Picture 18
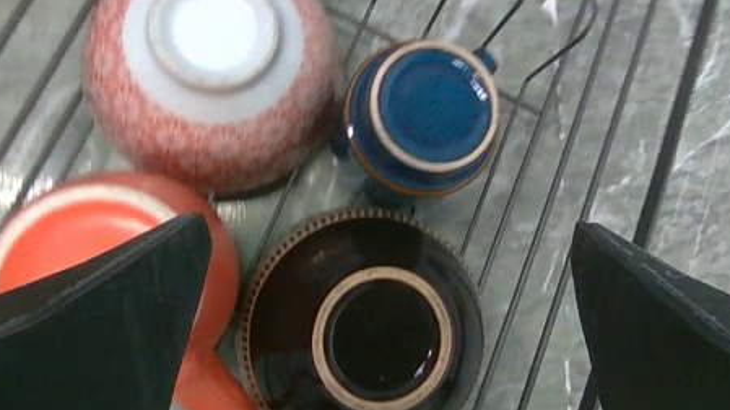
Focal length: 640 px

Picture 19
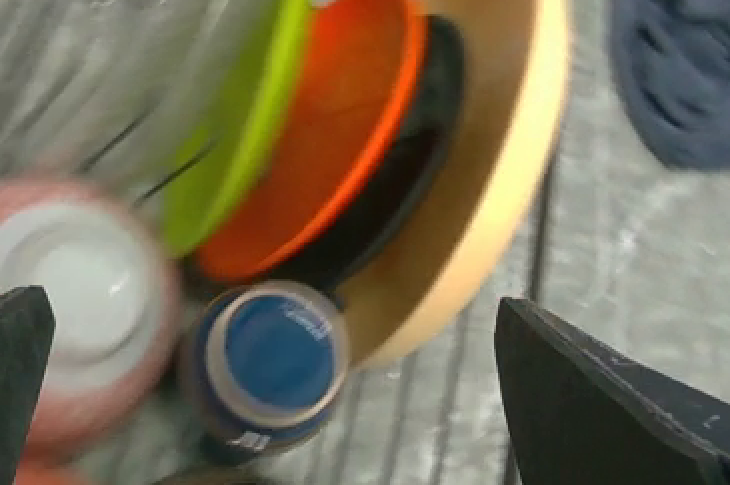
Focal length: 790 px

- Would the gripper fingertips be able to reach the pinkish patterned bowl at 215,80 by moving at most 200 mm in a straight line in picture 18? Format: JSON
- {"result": true}
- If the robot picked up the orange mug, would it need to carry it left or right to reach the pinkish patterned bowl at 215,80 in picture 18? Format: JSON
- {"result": "right"}
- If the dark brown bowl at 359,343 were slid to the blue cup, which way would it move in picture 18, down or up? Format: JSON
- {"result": "up"}
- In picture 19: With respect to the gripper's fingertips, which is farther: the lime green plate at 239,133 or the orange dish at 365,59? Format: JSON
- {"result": "orange dish"}
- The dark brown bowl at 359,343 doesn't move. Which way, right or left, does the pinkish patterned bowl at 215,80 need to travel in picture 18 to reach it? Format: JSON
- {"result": "right"}
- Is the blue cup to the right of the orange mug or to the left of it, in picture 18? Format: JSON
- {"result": "right"}
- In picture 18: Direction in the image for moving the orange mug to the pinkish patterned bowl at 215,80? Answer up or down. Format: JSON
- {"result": "up"}
